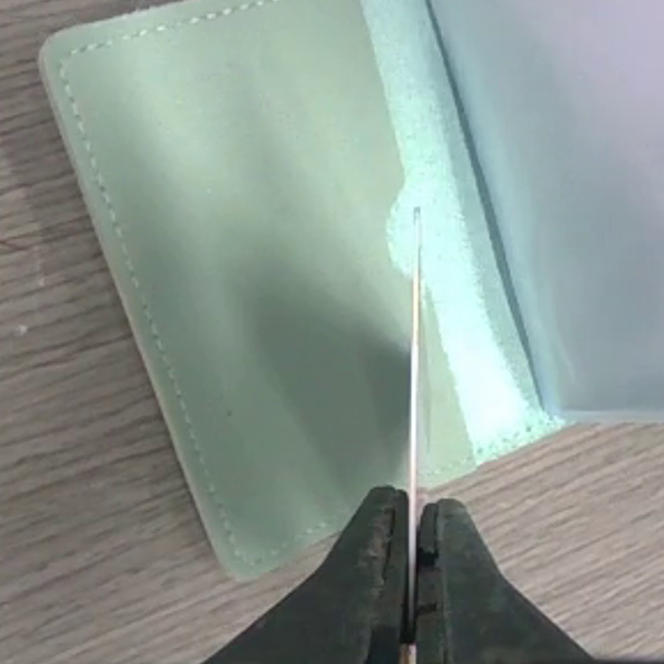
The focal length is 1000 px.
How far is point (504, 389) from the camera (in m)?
0.211
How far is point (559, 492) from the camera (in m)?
0.225
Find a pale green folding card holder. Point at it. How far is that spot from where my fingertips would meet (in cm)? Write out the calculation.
Where the fingertips would meet: pixel (407, 514), depth ≈ 14.9 cm
Pale green folding card holder: pixel (251, 99), depth ≈ 18.3 cm
Forward = object depth - fingertip depth = 18.3 - 14.9 = 3.4 cm
Right of the fingertips ≈ -2.9 cm
Down from the fingertips ≈ -7.2 cm
Straight-line distance = sqrt(forward^2 + right^2 + down^2) = sqrt(3.4^2 + (-2.9)^2 + (-7.2)^2) = 8.5 cm
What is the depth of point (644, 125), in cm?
16.8
